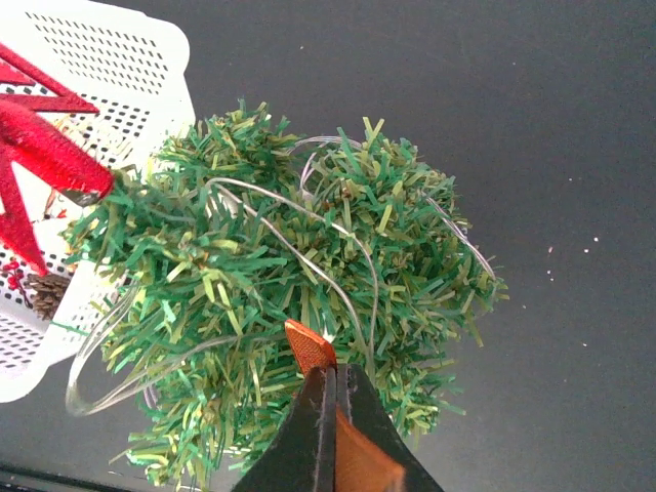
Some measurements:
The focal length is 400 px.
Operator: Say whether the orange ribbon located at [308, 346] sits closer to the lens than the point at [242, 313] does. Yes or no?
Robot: Yes.
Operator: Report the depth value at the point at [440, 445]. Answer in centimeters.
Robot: 34 cm.
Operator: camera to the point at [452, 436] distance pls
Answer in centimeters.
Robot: 34 cm.
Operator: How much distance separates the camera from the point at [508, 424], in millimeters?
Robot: 338 mm.
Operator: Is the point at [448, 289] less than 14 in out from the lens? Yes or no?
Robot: Yes.
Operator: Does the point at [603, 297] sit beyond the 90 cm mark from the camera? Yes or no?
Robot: No.
